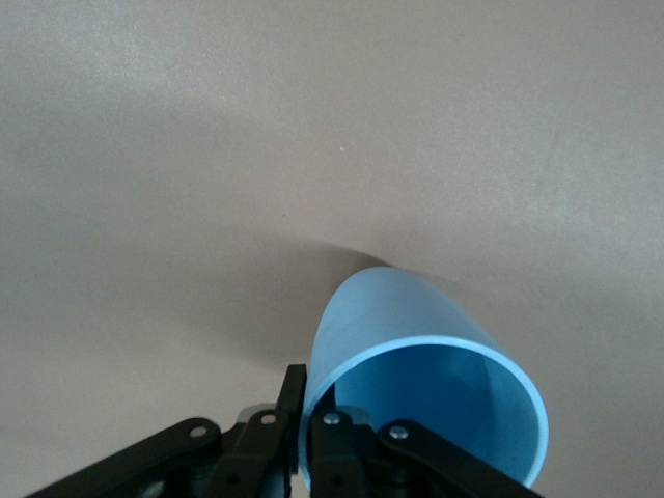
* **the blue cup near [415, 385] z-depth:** 19.5 cm
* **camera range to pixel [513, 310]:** 22.6 cm
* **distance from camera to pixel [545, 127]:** 20.3 cm
